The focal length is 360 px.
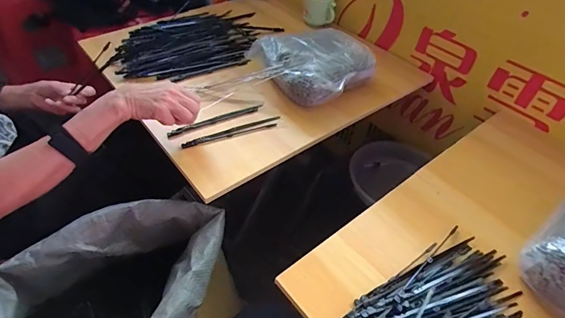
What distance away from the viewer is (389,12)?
0.863 m

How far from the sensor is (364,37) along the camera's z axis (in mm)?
930

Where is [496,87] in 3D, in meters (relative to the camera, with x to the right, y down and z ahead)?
(0.431, -0.144, 0.740)

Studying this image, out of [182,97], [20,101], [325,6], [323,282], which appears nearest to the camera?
[323,282]

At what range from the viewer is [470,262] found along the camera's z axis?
478 mm

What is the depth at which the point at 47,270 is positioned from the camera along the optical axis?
574mm

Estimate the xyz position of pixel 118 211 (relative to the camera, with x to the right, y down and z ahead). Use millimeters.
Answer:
(-281, 90, 598)

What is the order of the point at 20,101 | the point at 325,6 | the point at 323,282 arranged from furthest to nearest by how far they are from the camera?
the point at 325,6
the point at 20,101
the point at 323,282

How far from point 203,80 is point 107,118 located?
0.881 feet

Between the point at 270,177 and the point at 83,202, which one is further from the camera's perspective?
the point at 270,177

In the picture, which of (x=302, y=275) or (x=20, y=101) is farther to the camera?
(x=20, y=101)

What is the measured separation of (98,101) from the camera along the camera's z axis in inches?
20.68

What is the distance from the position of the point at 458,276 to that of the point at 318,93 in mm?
379

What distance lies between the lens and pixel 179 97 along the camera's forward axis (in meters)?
0.559

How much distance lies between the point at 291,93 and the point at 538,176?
48.8cm

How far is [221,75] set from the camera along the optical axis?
750mm

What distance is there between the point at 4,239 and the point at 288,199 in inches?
24.06

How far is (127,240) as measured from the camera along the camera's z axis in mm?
627

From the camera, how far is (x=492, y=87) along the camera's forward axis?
29.33 inches

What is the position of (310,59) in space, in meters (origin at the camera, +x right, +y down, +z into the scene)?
(0.053, -0.190, 0.684)

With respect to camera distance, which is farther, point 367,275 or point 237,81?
point 237,81

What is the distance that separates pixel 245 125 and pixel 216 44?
0.874 feet

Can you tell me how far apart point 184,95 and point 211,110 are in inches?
3.18
